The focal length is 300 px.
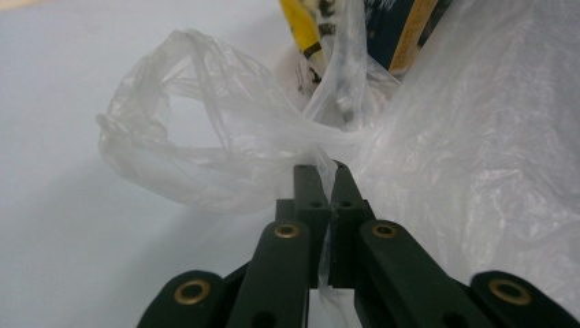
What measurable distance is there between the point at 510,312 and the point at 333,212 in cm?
4.1

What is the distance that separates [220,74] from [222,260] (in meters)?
0.088

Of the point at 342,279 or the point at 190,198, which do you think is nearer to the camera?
the point at 342,279

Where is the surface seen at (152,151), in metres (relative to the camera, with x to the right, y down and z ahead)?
(-0.065, -0.006, 0.142)

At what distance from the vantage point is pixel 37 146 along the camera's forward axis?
165 mm

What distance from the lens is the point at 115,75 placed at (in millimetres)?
210

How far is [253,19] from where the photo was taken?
287 mm

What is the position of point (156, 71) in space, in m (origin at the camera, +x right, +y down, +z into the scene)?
(-0.062, -0.043, 0.139)

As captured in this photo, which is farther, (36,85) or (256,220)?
(36,85)

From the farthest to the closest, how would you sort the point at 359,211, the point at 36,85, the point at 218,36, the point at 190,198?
the point at 218,36
the point at 36,85
the point at 190,198
the point at 359,211

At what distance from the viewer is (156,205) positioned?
15.1 centimetres

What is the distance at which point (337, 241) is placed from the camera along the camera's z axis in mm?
79

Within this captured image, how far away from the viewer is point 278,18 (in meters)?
0.295

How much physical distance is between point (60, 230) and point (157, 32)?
18.2 cm

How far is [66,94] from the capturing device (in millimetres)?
192

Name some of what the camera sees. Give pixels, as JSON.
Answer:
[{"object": "film", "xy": [326, 155]}]

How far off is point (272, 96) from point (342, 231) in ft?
0.264

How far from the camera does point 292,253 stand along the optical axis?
0.064m
